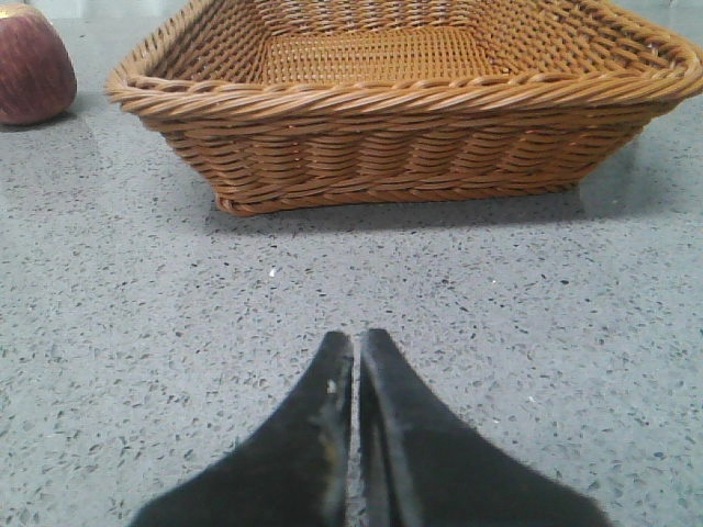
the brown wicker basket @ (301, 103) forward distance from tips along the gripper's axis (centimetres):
9.7
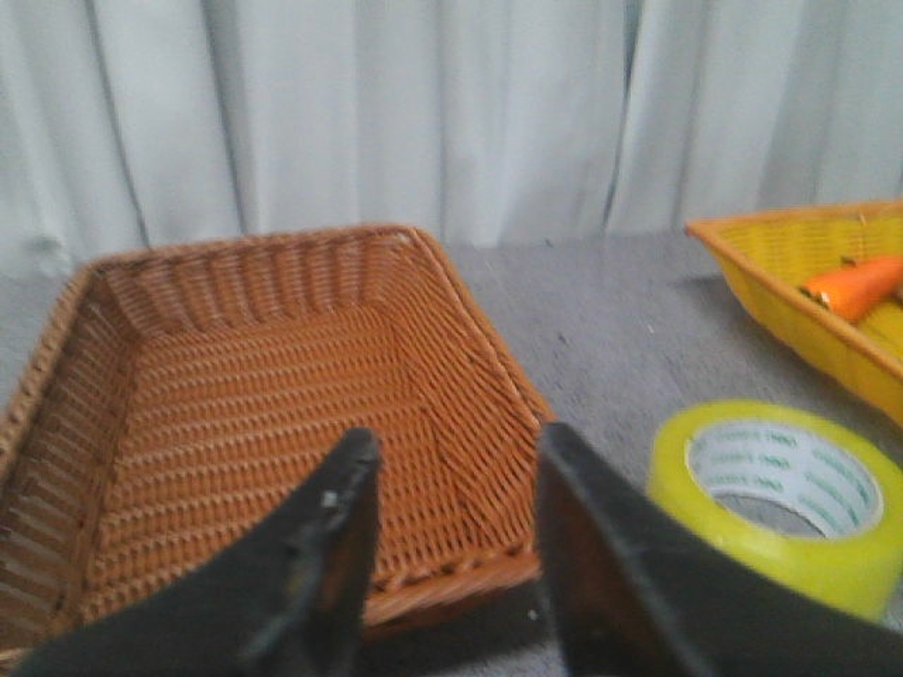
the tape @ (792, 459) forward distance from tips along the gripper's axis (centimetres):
20.4
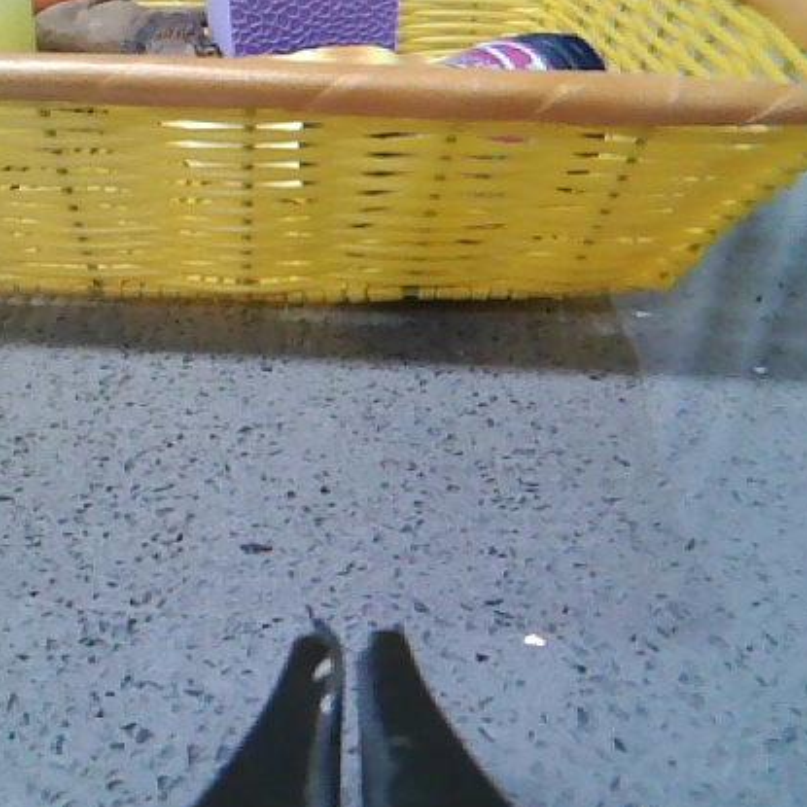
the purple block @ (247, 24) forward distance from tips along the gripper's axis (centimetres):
25.4
